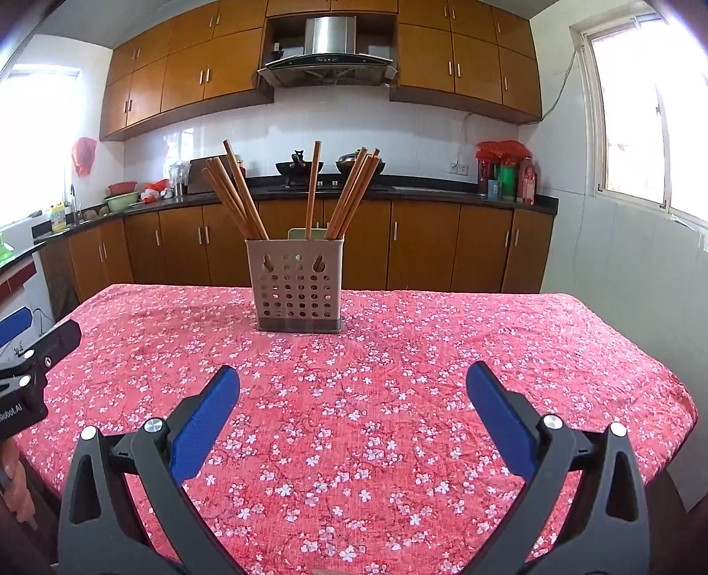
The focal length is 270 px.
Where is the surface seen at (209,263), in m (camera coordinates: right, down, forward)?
(-0.937, -0.155, 1.610)

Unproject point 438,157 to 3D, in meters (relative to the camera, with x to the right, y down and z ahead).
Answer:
(0.666, -1.020, 1.896)

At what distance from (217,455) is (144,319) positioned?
349mm

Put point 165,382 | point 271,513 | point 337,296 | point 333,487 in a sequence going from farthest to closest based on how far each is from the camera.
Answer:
point 337,296 → point 165,382 → point 333,487 → point 271,513

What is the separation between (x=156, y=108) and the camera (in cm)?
133.0

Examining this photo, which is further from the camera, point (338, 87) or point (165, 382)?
point (338, 87)

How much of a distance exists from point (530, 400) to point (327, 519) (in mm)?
261

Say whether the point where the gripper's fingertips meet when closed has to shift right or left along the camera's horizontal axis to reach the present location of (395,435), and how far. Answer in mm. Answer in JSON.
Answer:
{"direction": "right", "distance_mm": 40}

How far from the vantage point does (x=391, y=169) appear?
1.94 m

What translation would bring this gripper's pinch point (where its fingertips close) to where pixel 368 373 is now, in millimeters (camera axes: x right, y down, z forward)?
(18, 69, 194)

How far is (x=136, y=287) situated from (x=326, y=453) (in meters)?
0.61

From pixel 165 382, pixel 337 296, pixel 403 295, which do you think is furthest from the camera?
pixel 403 295

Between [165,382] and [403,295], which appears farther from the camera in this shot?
[403,295]

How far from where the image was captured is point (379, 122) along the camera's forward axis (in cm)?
179.9

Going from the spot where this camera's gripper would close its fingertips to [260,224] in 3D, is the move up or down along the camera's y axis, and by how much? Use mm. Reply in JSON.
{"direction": "up", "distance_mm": 118}

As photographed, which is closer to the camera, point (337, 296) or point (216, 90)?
point (337, 296)

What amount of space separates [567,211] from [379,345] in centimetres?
178.6

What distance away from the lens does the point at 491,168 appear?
5.830ft

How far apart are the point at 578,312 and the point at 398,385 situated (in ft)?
1.66

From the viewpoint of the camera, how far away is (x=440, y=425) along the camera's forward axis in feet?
0.80

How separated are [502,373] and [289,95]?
222.9 cm

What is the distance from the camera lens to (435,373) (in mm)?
321

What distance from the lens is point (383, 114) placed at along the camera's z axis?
5.819ft

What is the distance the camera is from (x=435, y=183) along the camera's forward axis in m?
1.97

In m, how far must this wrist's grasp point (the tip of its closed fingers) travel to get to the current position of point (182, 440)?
0.09

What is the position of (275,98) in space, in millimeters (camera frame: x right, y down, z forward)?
(-613, -1479, 1700)

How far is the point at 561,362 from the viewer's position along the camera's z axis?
0.32 metres
